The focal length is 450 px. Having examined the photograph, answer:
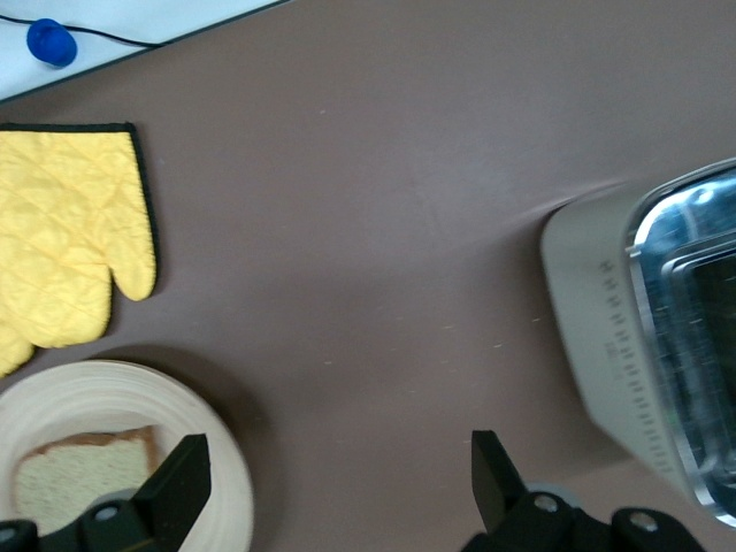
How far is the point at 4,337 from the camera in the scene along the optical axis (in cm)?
46.1

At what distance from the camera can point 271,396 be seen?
0.481 m

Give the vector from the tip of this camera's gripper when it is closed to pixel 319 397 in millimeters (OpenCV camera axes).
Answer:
(-45, 69, 317)

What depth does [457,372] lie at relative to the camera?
18.72 inches

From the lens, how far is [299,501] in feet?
1.611

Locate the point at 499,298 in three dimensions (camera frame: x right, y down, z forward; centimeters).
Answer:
(13.6, 2.2, 46.8)

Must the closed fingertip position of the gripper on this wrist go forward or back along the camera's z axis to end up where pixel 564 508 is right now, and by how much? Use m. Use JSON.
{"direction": "back", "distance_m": 0.062}

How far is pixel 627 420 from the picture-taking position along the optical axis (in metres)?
0.366

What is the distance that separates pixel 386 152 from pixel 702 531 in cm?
53.6

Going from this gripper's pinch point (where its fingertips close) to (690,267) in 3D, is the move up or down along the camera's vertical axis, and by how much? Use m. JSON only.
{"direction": "up", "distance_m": 0.067}

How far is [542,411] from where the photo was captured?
1.565 ft

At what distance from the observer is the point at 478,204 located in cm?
46.1

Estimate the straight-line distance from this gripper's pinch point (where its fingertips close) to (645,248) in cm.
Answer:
23.8

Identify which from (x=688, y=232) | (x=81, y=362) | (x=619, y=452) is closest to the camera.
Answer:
(x=688, y=232)

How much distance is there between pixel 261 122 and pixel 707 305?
41.5 centimetres

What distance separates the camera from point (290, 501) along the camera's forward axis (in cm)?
49.1

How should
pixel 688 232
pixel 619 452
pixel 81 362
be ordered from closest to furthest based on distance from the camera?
pixel 688 232 < pixel 81 362 < pixel 619 452

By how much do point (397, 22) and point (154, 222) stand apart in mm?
323

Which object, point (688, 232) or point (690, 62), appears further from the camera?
point (690, 62)

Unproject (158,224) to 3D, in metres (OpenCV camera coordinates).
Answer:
(-0.224, -0.056, 0.467)

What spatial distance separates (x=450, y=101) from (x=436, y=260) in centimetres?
16.3

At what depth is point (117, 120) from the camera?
460mm

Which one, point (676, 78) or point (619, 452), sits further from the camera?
point (619, 452)

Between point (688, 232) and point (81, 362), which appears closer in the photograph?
point (688, 232)

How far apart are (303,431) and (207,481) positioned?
35.4 centimetres

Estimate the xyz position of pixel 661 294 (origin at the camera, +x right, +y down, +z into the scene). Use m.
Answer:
(0.190, 0.011, 0.288)

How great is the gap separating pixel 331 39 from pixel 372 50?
0.139 ft
